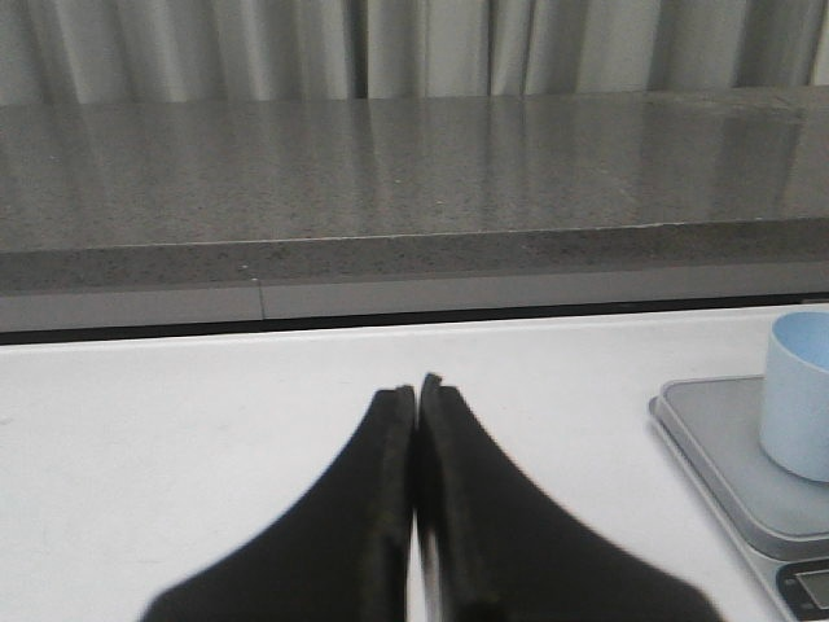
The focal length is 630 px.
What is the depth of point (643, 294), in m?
0.632
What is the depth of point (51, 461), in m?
0.455
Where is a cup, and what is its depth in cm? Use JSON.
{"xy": [795, 385], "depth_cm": 35.9}
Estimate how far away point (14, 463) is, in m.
0.454
